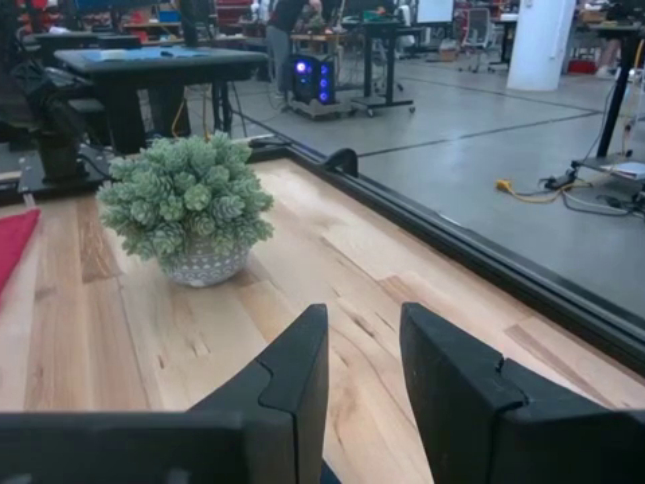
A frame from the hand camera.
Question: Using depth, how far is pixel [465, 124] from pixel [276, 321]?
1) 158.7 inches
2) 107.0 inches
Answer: 1

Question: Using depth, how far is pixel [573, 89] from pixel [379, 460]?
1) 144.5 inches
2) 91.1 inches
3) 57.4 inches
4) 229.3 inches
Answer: 4

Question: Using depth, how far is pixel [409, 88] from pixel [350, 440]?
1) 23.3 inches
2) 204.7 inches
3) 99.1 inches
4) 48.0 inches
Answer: 2

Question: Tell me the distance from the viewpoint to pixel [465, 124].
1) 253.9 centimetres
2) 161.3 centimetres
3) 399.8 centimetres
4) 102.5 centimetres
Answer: 3

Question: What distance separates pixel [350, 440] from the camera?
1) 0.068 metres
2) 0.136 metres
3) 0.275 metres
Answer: 3

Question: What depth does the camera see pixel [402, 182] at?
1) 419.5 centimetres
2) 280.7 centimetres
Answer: 2

